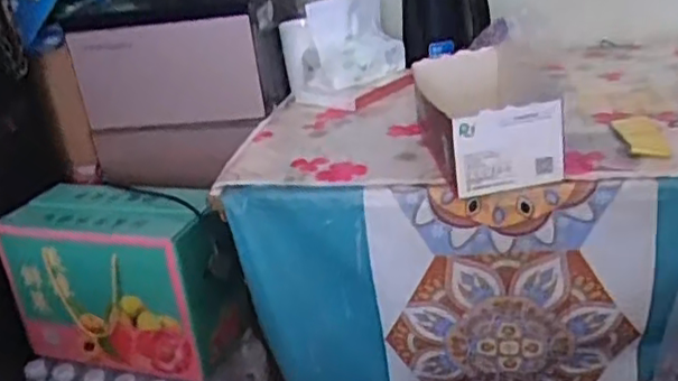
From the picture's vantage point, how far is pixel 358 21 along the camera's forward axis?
1.215 meters

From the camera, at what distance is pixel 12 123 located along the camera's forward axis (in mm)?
1115

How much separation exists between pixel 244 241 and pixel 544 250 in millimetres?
356

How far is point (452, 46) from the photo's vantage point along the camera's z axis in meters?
1.215

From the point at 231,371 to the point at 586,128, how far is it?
0.632 metres

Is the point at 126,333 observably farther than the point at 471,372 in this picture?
Yes

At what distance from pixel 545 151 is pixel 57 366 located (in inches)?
30.54

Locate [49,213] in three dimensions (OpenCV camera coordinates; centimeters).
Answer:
(-41.6, 3.3, 104.4)

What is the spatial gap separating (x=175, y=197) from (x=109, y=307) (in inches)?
7.11

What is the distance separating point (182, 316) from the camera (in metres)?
1.002

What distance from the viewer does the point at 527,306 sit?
88.9cm

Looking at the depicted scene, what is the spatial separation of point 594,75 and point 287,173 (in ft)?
1.869

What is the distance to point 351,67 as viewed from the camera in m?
1.142

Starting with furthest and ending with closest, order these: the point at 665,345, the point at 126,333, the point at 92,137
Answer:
the point at 92,137 → the point at 126,333 → the point at 665,345

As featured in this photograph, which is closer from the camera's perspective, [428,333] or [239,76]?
[428,333]

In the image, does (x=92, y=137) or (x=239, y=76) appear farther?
(x=92, y=137)

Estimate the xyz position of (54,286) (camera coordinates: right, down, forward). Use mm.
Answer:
(-419, 141, 1066)

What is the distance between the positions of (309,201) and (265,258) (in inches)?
3.84

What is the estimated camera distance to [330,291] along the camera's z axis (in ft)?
2.983

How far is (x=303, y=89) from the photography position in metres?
1.200

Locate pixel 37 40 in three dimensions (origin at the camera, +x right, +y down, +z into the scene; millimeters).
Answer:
(-517, -257, 1247)

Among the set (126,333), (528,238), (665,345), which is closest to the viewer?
(528,238)

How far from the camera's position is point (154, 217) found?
1.016 meters
